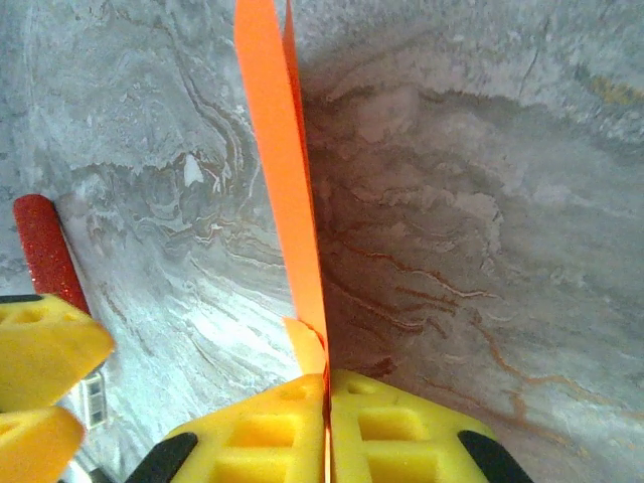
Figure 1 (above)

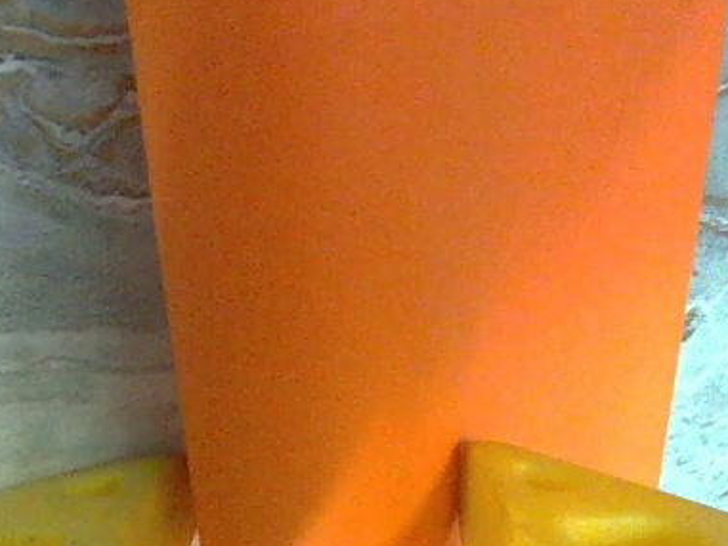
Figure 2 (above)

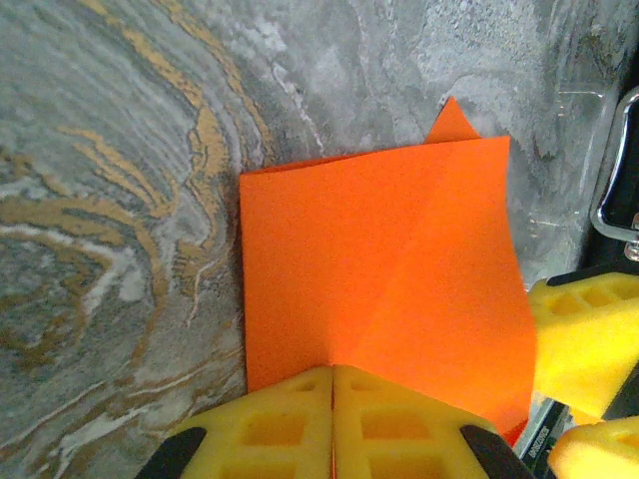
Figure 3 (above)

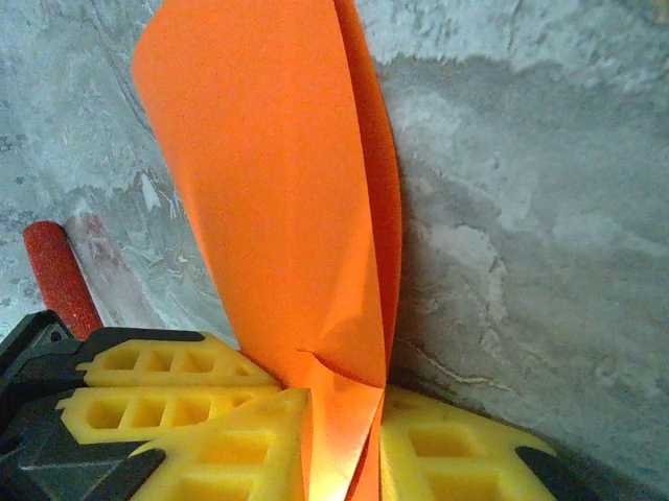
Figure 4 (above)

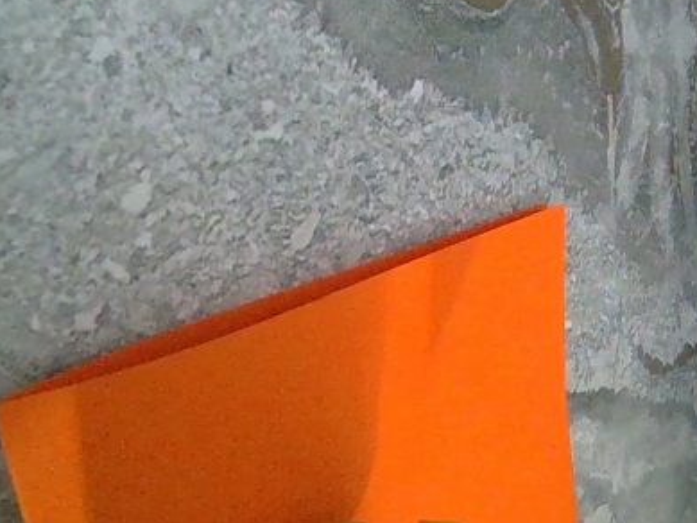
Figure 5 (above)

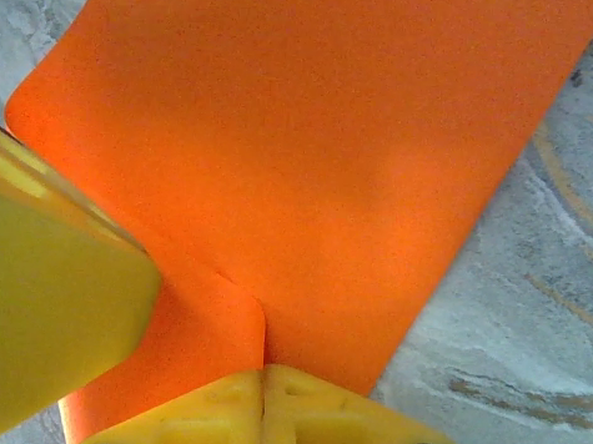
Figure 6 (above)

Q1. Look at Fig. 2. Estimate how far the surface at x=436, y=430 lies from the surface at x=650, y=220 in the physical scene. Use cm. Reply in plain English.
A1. As the crow flies, the surface at x=650, y=220 to the surface at x=436, y=430 is 4 centimeters.

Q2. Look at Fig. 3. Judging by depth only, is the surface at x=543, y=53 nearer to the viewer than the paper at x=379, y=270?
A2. No

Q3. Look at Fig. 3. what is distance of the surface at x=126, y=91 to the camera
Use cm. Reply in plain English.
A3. The distance from the camera to the surface at x=126, y=91 is 5 centimeters.

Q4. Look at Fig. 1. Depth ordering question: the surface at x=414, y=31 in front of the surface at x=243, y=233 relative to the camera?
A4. Yes

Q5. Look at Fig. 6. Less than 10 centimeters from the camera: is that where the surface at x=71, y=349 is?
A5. Yes

